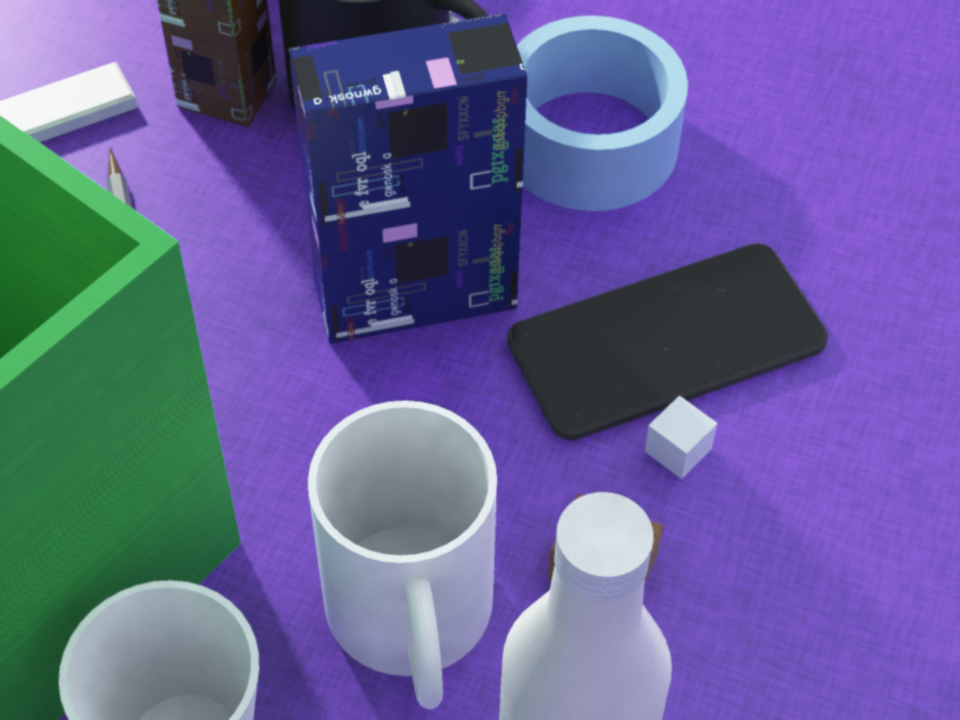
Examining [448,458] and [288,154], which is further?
[288,154]

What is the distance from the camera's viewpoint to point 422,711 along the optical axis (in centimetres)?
75.6

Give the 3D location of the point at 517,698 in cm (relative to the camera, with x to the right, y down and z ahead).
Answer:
(1.3, 11.8, 60.9)

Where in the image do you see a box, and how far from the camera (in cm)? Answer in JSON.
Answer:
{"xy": [413, 174], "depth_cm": 77.9}

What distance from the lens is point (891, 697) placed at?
0.762m

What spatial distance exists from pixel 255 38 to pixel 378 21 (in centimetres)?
8.5

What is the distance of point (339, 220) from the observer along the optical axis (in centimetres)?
79.3

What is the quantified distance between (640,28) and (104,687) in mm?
448

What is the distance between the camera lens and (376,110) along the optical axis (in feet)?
2.430

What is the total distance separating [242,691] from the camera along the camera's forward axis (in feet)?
2.363

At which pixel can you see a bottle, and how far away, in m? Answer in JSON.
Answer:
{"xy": [590, 625], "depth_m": 0.562}

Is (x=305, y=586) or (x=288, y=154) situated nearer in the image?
(x=305, y=586)

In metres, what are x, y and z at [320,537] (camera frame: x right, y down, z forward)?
(-0.064, 0.072, 0.704)

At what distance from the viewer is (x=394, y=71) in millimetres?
745

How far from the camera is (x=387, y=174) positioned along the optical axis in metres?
0.775

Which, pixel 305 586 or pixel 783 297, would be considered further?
pixel 783 297

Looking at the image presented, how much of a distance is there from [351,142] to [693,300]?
0.214 m

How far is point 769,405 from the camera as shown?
0.850m

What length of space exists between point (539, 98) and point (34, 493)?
0.420m
